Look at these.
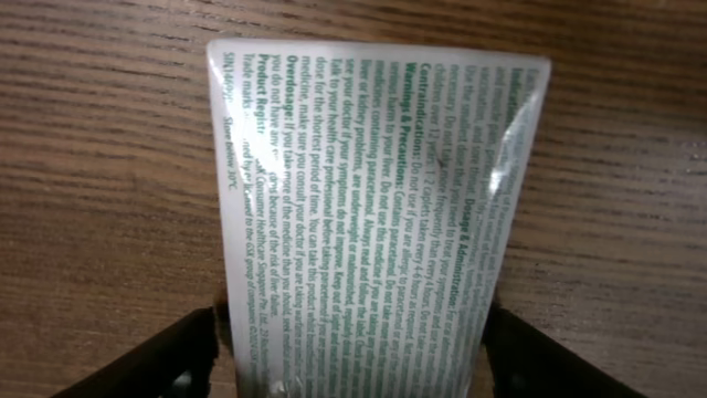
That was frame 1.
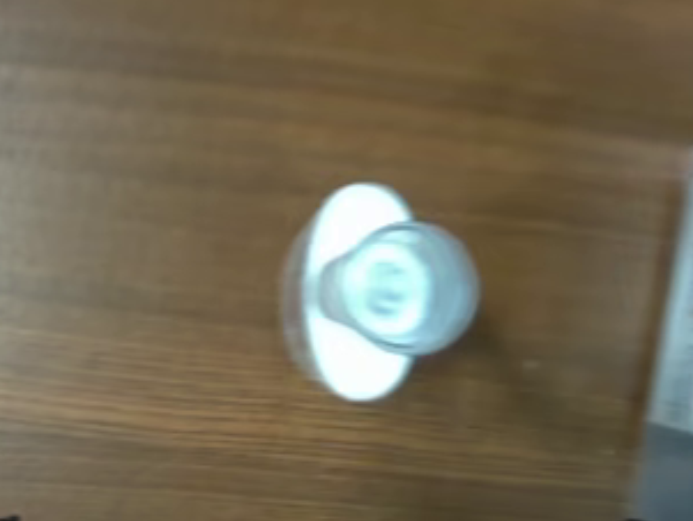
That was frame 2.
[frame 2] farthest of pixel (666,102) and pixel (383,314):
pixel (666,102)
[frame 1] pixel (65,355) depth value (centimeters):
11
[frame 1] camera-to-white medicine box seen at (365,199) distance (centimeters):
6
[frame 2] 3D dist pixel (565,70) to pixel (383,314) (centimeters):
20
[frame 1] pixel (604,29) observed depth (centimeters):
7
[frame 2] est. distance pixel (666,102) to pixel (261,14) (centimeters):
18
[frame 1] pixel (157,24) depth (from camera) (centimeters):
8
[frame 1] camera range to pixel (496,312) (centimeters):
9
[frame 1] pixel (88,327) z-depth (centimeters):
11
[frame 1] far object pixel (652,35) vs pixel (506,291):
pixel (506,291)
